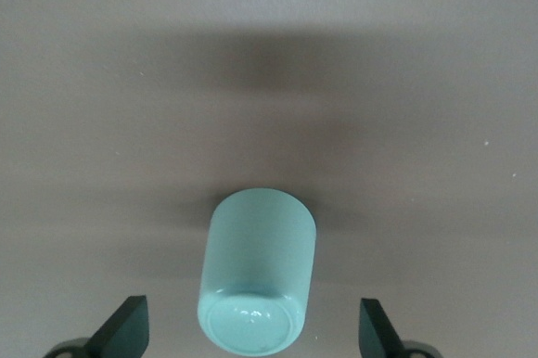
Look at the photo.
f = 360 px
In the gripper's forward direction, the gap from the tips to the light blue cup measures 1 in.
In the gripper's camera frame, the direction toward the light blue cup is up.
